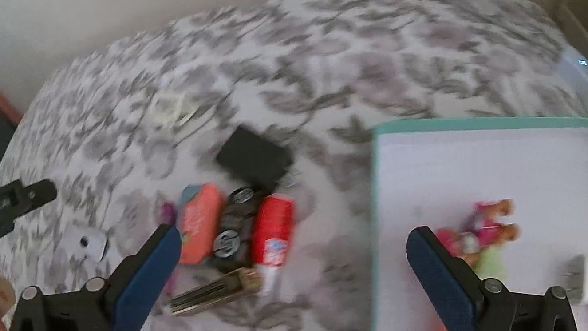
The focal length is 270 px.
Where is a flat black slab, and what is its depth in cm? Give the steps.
Position in the image: (253, 160)
Opposite edges: (225, 141), (283, 177)
Size in pixels = √((283 − 225)² + (177 − 141)²) = 68 px
Actual size ≈ 5.7 cm
Depth = focal length × actual size ÷ size in pixels = 270 × 5.7 ÷ 68 = 22.6 cm
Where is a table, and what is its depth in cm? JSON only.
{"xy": [331, 46], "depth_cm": 30.3}
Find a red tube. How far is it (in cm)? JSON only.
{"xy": [273, 228], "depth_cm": 18.8}
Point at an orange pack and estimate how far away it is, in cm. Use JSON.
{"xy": [197, 222], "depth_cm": 20.2}
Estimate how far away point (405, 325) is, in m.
0.145
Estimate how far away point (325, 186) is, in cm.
21.7
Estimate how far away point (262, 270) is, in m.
0.177
